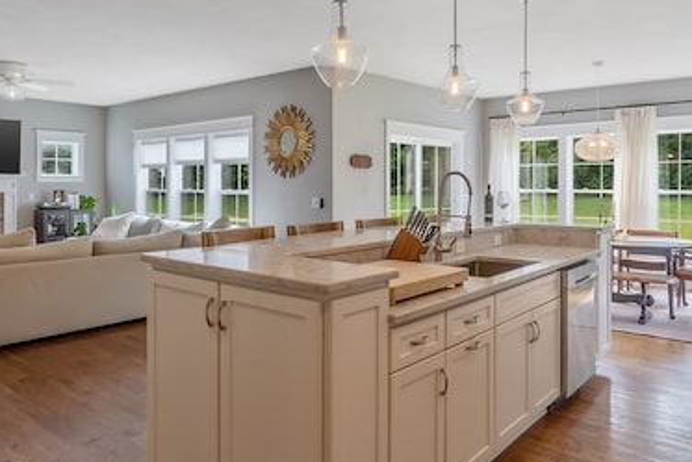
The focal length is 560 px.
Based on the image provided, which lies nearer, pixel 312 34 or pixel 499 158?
pixel 312 34

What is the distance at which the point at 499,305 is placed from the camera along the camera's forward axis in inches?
102

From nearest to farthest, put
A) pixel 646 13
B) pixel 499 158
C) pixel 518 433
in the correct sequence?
pixel 518 433
pixel 646 13
pixel 499 158

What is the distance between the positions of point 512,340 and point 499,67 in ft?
14.5

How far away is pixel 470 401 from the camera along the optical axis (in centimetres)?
242

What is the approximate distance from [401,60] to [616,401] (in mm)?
3966

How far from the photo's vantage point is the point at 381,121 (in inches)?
270

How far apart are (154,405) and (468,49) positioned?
4462 mm

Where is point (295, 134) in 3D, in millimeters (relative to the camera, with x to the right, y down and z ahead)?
(-579, -1130, 6513)

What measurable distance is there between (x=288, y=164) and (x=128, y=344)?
2819 mm

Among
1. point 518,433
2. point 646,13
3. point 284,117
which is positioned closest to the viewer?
point 518,433

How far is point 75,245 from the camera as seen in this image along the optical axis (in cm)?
494

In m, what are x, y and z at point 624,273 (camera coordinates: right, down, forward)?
(2.82, 0.42, 5.70)

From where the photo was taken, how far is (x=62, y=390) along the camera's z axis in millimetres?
3702

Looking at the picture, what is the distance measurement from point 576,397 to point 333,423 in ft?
7.82

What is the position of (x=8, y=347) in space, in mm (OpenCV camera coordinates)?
(-2719, 933, 4642)

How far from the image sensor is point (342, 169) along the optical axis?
249 inches

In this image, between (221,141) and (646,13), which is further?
(221,141)

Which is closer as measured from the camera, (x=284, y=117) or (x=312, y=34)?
(x=312, y=34)

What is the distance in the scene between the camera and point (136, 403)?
11.5ft

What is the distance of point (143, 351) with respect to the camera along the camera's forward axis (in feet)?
14.8

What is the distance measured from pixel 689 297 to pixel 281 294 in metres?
6.31

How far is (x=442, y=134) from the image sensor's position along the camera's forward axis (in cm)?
792
